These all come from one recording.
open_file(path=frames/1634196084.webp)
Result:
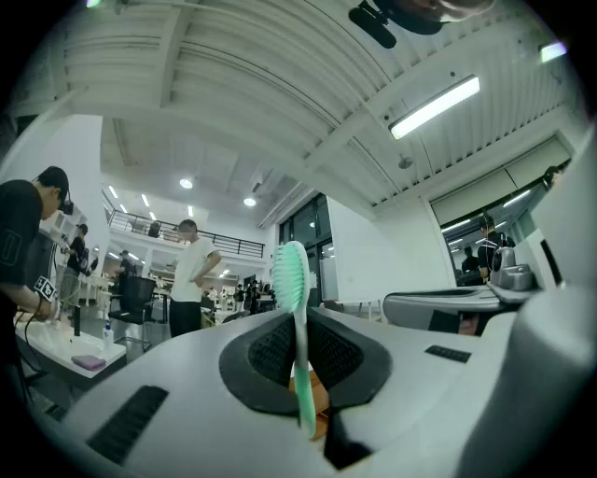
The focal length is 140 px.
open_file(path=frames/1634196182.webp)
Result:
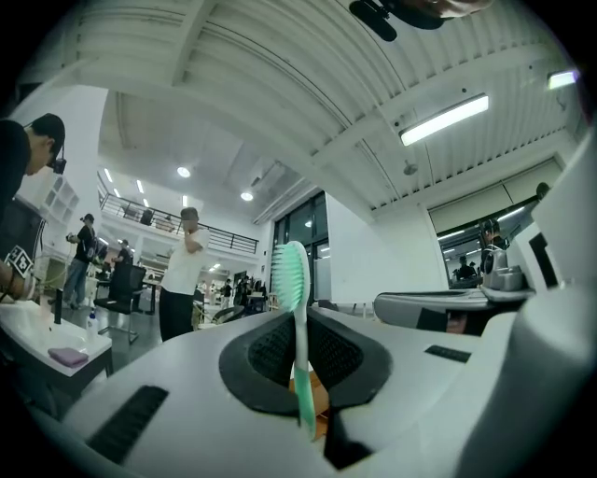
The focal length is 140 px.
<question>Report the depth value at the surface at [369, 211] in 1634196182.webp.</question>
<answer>Roughly 2.70 metres.</answer>
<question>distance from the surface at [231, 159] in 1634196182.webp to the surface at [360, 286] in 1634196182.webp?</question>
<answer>About 5.71 metres, straight-line.</answer>
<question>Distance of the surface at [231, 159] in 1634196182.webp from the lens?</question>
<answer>Approximately 4.48 metres.</answer>
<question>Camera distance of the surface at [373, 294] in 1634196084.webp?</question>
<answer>I'd estimate 2.51 metres.</answer>
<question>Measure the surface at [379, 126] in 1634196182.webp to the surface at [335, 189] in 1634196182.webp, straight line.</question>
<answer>That's roughly 1.04 metres.</answer>
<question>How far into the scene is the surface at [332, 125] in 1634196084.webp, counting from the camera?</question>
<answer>Roughly 1.29 metres from the viewpoint.</answer>
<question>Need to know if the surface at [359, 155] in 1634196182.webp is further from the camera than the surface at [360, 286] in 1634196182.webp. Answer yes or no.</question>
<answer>no</answer>
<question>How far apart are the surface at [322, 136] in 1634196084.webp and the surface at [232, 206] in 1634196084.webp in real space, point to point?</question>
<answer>Roughly 5.87 metres.</answer>
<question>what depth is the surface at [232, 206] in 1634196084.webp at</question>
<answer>Maybe 6.18 metres.</answer>
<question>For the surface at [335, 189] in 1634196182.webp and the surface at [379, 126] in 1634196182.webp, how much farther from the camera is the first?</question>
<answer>The gap is 0.91 metres.</answer>
